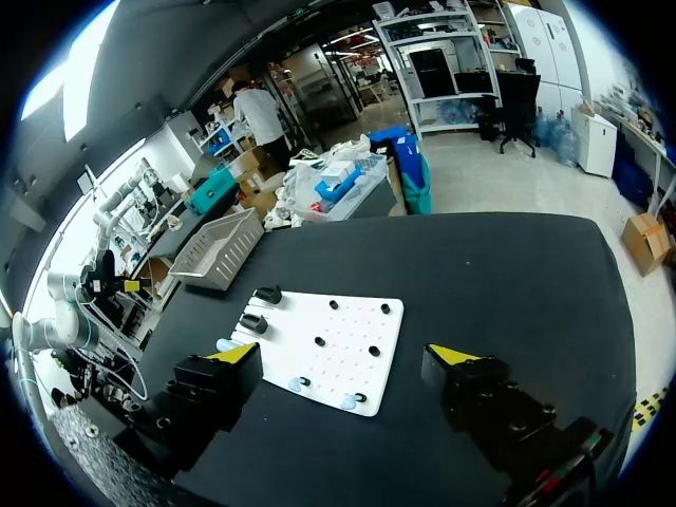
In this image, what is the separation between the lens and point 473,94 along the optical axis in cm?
165.4

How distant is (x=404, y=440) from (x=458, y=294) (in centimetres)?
19.8

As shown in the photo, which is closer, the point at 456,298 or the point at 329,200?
the point at 456,298

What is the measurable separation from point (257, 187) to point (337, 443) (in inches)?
118.82

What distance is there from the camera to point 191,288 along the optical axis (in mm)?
609

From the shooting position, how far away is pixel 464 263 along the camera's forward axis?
0.296 meters

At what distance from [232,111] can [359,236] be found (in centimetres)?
400.2

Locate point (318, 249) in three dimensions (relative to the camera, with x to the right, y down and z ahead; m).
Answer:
(-0.050, -0.032, 0.456)

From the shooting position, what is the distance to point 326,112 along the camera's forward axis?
13.920 feet

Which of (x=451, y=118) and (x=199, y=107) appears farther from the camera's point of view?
(x=199, y=107)

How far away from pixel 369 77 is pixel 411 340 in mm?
6465

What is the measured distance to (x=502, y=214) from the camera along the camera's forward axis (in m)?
0.319

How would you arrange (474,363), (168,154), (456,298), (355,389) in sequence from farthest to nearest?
(168,154) > (456,298) > (355,389) > (474,363)

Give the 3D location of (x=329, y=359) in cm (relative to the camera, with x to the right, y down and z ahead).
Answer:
(-1.8, 12.5, 27.7)

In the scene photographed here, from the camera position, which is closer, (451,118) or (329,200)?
(329,200)

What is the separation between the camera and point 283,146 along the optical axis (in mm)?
2450

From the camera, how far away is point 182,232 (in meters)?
1.239

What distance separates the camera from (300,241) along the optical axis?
0.507 m

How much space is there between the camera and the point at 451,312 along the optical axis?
0.849 ft

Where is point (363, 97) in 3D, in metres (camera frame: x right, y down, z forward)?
(0.562, -4.432, 4.652)

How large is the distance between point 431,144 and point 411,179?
166.4cm

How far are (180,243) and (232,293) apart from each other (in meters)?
0.953

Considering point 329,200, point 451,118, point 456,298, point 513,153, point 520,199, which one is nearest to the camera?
point 456,298
